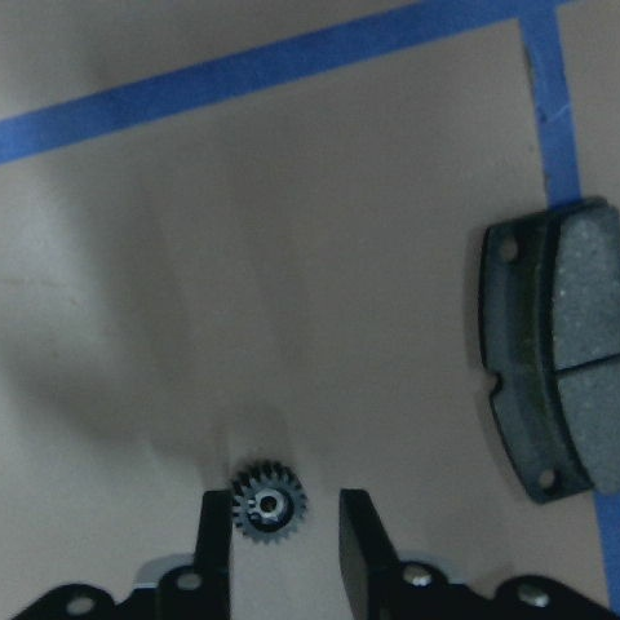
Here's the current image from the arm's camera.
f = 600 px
- wrist-cam end effector alignment to the dark block at x=565, y=348: right 8 cm, then up 5 cm
